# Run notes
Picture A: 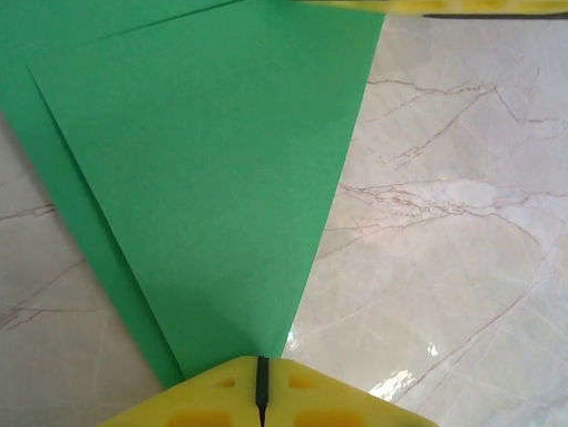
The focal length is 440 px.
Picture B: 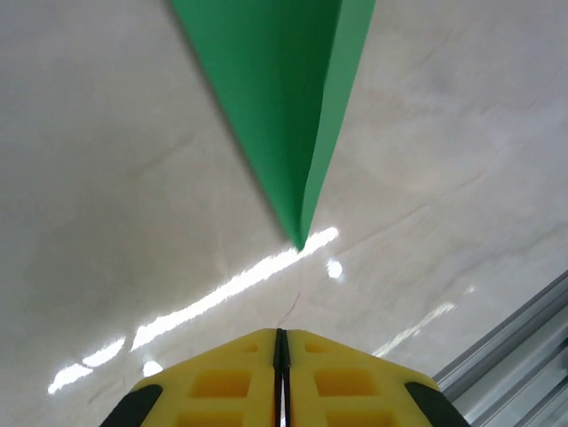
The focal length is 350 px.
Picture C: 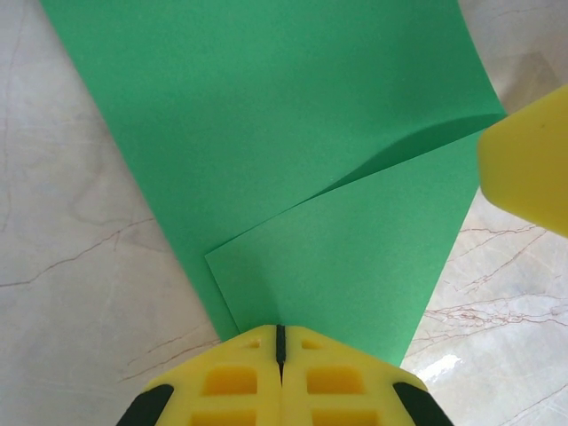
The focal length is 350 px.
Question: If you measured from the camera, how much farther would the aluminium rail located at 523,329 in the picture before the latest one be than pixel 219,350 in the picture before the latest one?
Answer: Around 14.0 centimetres deeper.

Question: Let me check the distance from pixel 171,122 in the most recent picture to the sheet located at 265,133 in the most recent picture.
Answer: approx 2.2 centimetres

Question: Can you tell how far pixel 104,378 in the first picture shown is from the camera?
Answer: Estimated at 7.7 centimetres.

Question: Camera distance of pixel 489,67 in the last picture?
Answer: It's about 10.2 centimetres away.

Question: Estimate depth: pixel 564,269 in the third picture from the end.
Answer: I'd say 16.4 centimetres.

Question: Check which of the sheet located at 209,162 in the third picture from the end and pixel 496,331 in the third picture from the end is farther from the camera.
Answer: pixel 496,331 in the third picture from the end

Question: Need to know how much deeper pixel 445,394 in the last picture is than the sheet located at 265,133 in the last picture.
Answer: by 3.6 centimetres

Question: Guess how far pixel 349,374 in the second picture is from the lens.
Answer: 6.9 centimetres.

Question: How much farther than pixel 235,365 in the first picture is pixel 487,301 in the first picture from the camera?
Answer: Depth difference is 5.5 centimetres.

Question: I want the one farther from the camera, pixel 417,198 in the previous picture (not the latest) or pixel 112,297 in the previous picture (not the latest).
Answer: I think pixel 417,198 in the previous picture (not the latest).

